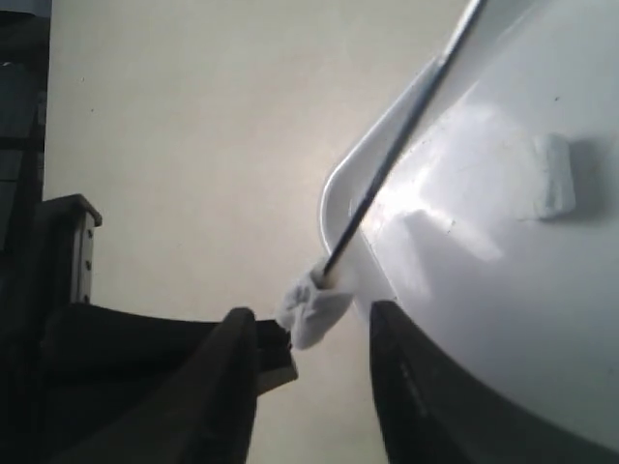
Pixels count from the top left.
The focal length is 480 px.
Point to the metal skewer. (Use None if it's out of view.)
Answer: column 395, row 148
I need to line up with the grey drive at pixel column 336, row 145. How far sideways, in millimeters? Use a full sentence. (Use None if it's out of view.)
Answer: None
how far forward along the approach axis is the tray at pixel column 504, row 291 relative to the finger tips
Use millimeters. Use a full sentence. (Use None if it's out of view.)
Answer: The forward distance from the fingertips along the gripper's axis to the tray at pixel column 504, row 291 is 56 mm.
